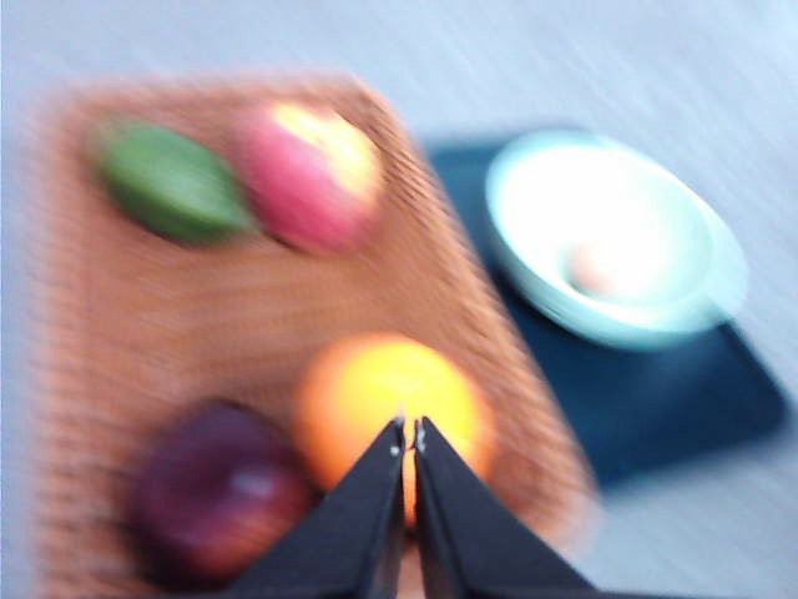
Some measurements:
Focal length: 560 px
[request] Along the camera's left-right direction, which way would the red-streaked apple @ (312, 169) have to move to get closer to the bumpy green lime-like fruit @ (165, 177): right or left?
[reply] Left
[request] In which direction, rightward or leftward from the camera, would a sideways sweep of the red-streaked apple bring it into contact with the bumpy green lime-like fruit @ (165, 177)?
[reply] Leftward
